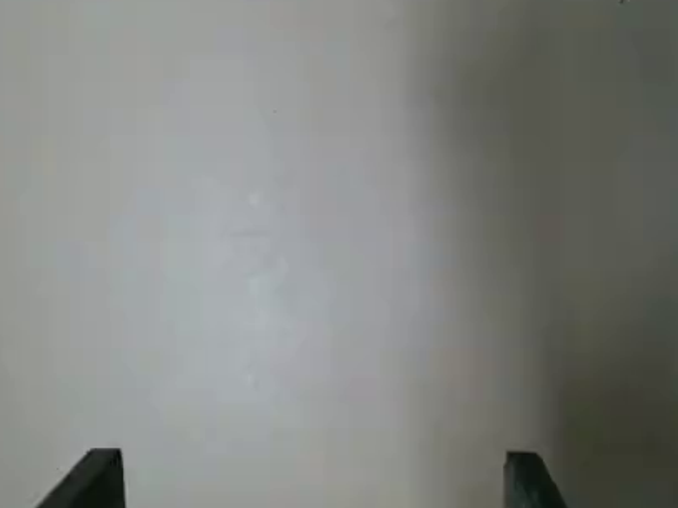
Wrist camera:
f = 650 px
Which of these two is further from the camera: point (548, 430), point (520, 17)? point (548, 430)
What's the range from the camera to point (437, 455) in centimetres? 62.3cm
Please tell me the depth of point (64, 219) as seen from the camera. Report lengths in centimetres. 58.0cm
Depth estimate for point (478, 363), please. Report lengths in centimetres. 60.0cm
